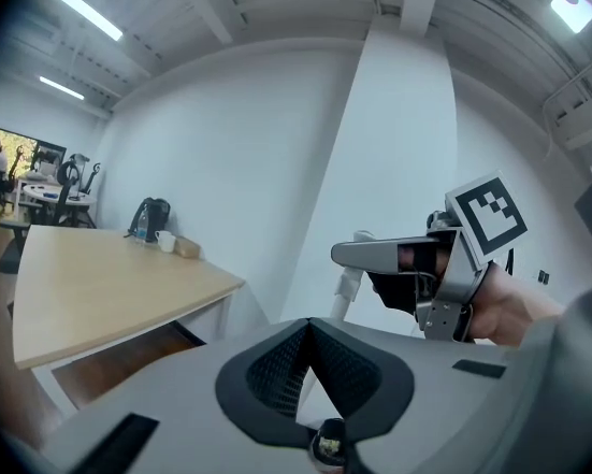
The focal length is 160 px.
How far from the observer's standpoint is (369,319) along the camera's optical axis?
0.553m

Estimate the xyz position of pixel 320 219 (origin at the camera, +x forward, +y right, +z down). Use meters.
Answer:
(0.610, 0.094, -0.066)

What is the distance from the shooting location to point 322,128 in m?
0.858

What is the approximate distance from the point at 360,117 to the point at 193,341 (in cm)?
184.0

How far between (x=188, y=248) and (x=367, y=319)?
1111mm

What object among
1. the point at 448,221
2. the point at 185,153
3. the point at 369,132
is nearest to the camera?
the point at 448,221

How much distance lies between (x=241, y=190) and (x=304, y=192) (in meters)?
0.412

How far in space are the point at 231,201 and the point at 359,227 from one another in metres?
0.807

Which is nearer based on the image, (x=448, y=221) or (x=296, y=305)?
(x=448, y=221)

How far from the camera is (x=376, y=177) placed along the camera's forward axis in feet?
1.819

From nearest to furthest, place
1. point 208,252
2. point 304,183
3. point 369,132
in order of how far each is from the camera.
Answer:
point 369,132, point 304,183, point 208,252

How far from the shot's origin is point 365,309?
558 millimetres

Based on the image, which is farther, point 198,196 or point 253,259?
point 198,196

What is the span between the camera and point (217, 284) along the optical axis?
0.812 meters

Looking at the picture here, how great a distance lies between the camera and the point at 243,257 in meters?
0.978

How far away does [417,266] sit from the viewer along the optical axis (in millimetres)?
118

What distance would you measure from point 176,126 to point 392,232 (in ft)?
6.637

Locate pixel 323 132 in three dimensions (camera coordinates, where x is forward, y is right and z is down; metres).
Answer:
(0.856, 0.156, -0.624)

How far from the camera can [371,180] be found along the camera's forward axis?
22.05 inches

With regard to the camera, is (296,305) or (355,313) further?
(296,305)

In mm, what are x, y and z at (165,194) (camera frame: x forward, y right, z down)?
(1213, -1145, -367)

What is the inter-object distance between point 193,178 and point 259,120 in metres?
0.651

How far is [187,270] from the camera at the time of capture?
32.71 inches
